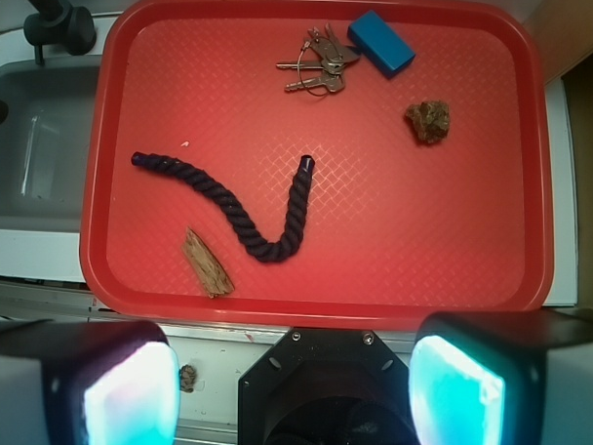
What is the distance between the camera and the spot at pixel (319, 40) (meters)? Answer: 0.304 m
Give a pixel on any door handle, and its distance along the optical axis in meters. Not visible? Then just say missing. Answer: missing
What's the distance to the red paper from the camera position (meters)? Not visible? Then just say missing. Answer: missing
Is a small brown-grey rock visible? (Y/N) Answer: Y
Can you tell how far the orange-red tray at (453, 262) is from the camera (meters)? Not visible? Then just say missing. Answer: 0.288 m
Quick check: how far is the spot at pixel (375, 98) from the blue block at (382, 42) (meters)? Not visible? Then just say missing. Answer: 0.052 m
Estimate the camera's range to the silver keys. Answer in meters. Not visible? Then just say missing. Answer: 0.302 m
